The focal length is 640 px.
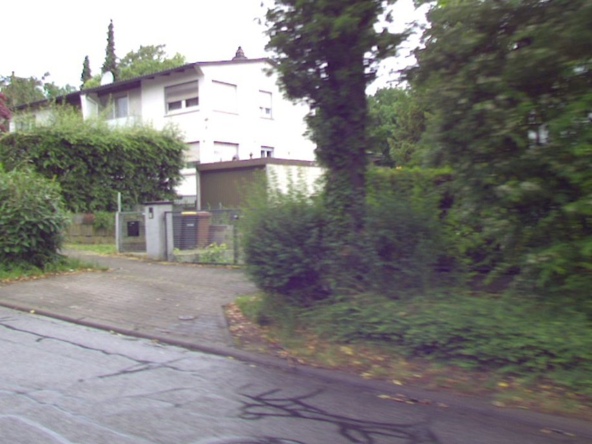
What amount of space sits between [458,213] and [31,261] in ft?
26.5

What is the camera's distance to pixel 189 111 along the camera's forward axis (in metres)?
26.6

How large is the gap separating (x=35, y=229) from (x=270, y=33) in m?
6.93

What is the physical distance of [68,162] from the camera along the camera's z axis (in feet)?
56.4

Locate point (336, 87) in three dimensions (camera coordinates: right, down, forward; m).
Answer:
(0.44, -1.44, 7.02)

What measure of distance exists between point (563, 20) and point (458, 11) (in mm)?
805

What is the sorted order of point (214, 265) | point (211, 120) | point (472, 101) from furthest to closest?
point (211, 120) > point (214, 265) > point (472, 101)

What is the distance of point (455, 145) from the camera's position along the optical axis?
25.2ft

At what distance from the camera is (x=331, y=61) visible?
699 centimetres

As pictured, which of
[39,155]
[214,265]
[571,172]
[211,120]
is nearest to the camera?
[571,172]

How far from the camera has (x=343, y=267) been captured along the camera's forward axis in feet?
23.9

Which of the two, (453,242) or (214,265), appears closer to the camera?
(453,242)

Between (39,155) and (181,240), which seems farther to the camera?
(39,155)

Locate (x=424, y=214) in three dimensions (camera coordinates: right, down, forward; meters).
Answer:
(1.34, -0.09, 6.93)

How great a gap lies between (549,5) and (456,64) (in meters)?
1.08

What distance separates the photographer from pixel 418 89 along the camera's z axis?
7617 millimetres

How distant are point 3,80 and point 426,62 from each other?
146 feet

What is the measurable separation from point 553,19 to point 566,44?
0.81 ft

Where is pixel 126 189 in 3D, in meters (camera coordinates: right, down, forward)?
(-5.12, -0.94, 18.98)

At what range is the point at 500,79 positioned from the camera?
5443 millimetres

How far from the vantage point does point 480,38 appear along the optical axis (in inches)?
249

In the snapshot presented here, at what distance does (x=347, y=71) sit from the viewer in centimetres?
664

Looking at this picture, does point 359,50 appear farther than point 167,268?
No
